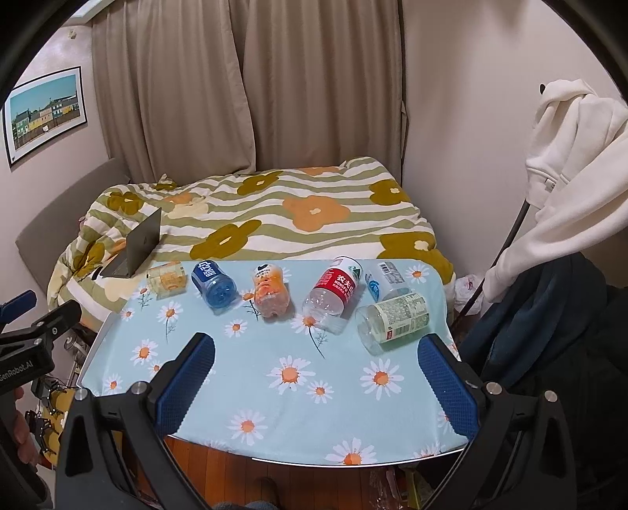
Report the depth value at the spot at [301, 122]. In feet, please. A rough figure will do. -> ~4 feet
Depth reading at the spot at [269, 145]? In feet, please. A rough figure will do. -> ~5 feet
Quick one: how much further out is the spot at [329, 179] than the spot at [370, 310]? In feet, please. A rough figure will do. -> ~3 feet
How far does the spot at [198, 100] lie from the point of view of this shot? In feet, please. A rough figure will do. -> ~4 feet
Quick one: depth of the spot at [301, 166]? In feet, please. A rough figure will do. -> ~5 feet
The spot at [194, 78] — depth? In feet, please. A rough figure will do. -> ~3 feet
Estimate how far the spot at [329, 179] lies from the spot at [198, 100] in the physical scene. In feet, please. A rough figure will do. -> ~3 feet
